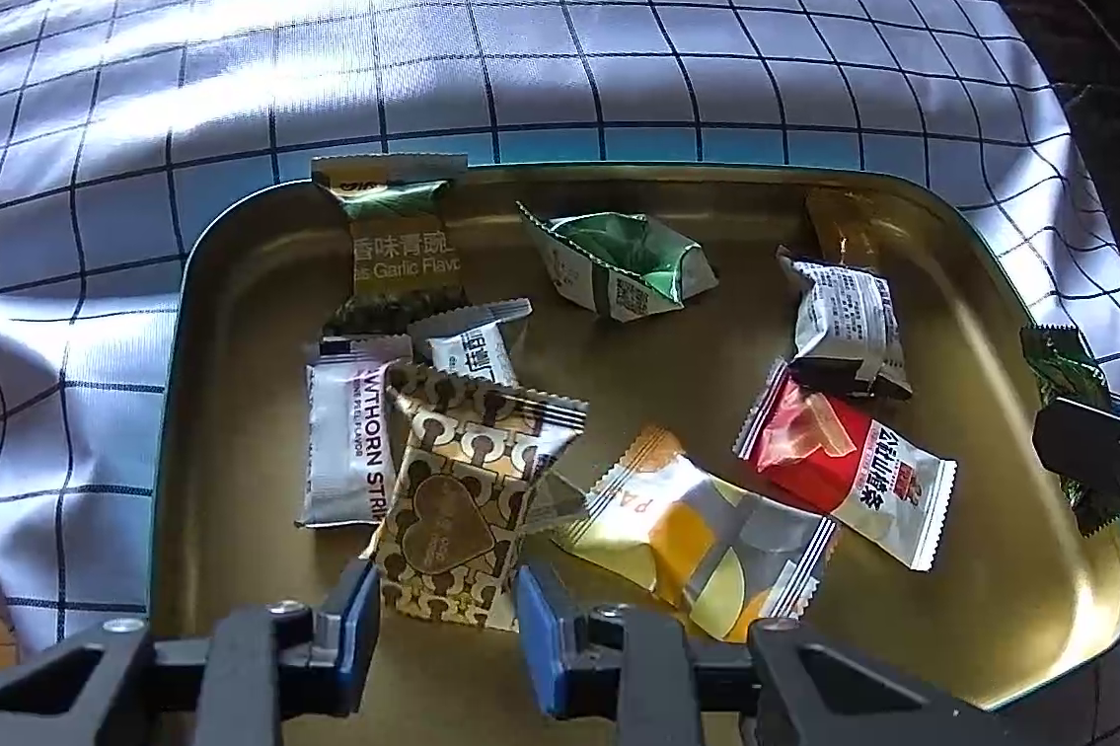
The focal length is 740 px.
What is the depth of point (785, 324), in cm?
25.6
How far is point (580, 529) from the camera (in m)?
0.22
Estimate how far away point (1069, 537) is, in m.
0.20
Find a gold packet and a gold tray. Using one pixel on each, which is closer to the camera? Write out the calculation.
Gold packet: pixel (408, 263), depth ≈ 24.0 cm
Gold tray: pixel (1021, 597), depth ≈ 19.9 cm
Compare the depths: 19.9 < 24.0
Closer to the camera: gold tray
